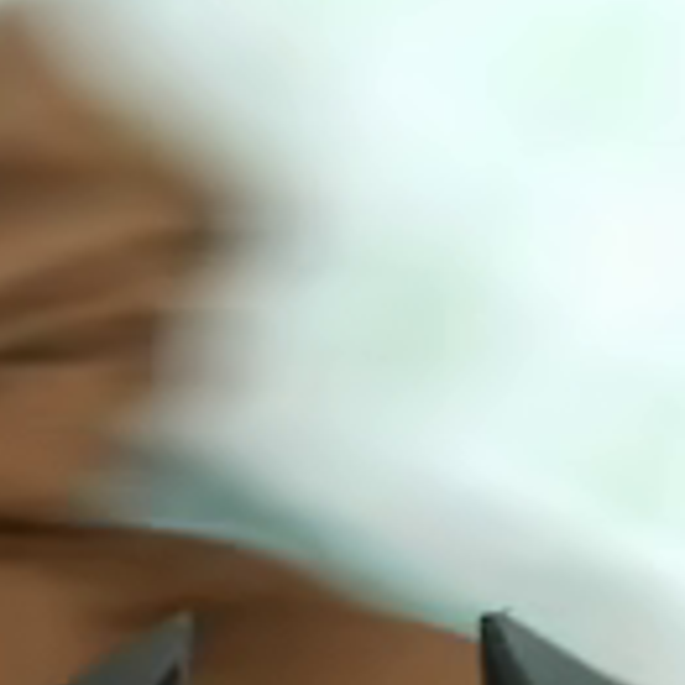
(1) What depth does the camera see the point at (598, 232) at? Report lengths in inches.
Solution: 12.1 in
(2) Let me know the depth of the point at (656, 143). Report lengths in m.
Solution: 0.300 m
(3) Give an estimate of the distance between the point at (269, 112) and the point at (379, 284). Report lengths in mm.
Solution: 56 mm
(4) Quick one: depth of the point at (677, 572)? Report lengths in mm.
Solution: 308 mm
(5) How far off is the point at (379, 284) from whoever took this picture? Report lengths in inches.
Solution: 12.8 in
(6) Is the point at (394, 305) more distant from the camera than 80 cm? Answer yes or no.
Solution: no
